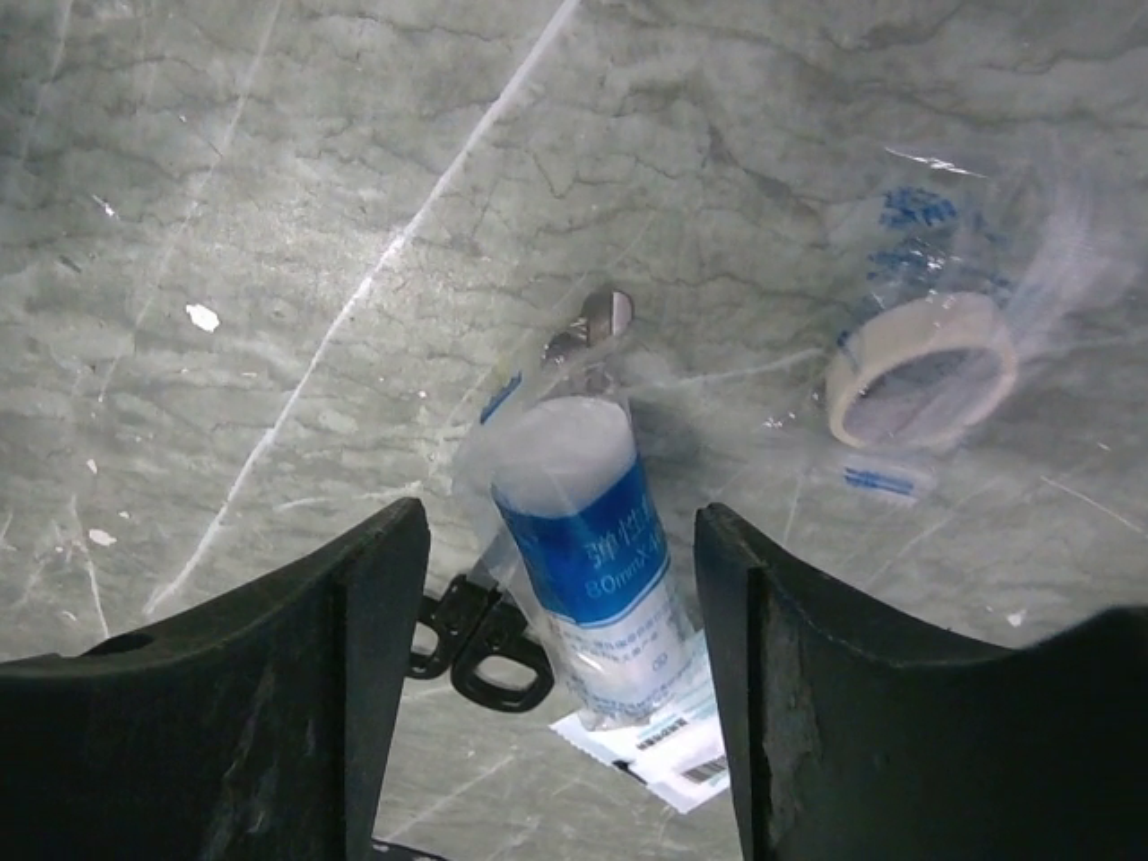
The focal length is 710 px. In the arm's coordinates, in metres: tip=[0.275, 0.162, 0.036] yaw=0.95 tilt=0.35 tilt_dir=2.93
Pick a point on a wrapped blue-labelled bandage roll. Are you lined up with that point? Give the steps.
Wrapped blue-labelled bandage roll: pixel (601, 547)
Going straight down, the gripper lands at: (572, 504)
Error right in the picture ≈ 0.007 m
Error up in the picture ≈ -0.005 m
Picture right, in the arm's axes = (cos(yaw), sin(yaw)) = (cos(0.95), sin(0.95)) = (0.582, 0.813)
Picture up, in the arm's axes = (-sin(yaw), cos(yaw)) = (-0.813, 0.582)
Move = error right · picture right + error up · picture up = 0.007 · (0.582, 0.813) + (-0.005) · (-0.813, 0.582) = (0.008, 0.003) m
Goal = tip + move = (0.275, 0.162) + (0.008, 0.003) = (0.283, 0.165) m
Length of the move = √(0.008² + 0.003²) = 0.009 m
Lined up (within 0.02 m)? 0.009 < 0.02, so yes
